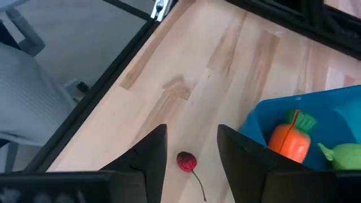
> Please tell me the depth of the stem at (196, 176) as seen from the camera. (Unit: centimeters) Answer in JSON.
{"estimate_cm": 20.7}
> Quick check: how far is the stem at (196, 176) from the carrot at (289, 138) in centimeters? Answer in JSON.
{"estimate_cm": 10.9}
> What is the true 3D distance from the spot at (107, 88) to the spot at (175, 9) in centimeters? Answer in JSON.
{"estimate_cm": 17.8}
